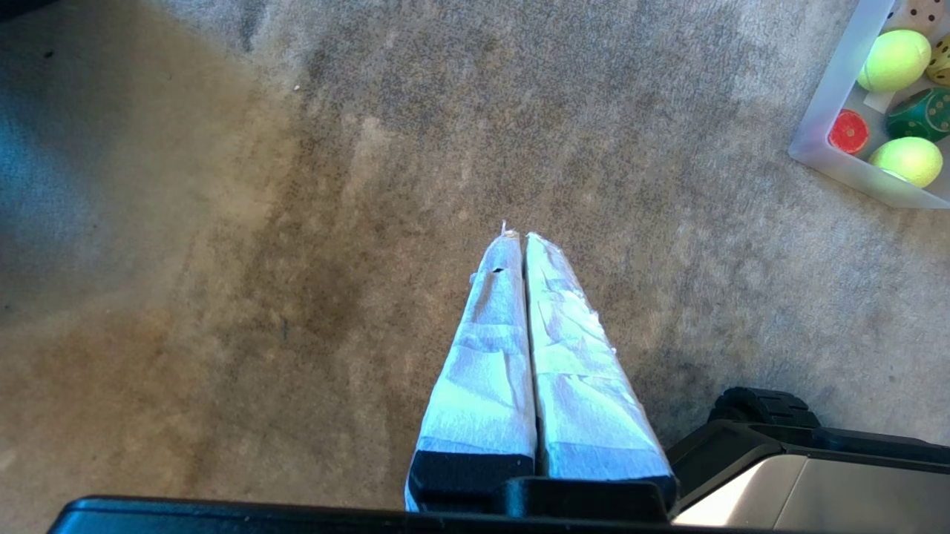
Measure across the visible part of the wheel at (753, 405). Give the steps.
Real size: about 10.3 cm
Endpoints: (715, 403), (809, 409)
Size in the image = sqrt((809 - 715)^2 + (409 - 403)^2) = 94 px
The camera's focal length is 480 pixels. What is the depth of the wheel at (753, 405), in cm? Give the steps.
Depth = focal length * real size / size in the image = 480 * 10.3 / 94 = 52.6 cm
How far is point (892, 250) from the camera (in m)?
0.59
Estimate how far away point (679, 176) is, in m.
0.57
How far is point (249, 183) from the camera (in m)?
0.56
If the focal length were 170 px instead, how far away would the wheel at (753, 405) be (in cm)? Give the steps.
Depth = focal length * real size / size in the image = 170 * 10.3 / 94 = 18.6 cm
